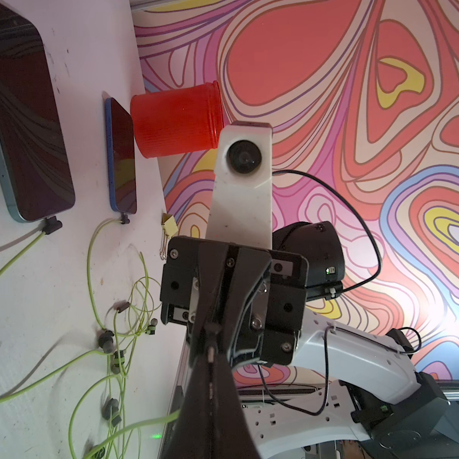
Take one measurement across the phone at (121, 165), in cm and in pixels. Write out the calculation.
Actual size ≈ 14.8 cm
Edges: (118, 102), (124, 212)
Size in the image = √((124 - 118)² + (212 - 102)²) = 110 px
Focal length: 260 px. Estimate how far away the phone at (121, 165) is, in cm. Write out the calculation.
Depth = focal length · actual size / size in the image = 260 · 14.8 / 110 = 35.0 cm
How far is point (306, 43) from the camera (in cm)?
53.3
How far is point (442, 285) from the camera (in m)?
0.659
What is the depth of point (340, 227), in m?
0.648
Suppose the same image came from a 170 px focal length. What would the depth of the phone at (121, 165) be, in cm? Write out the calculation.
Depth = focal length · actual size / size in the image = 170 · 14.8 / 110 = 22.9 cm
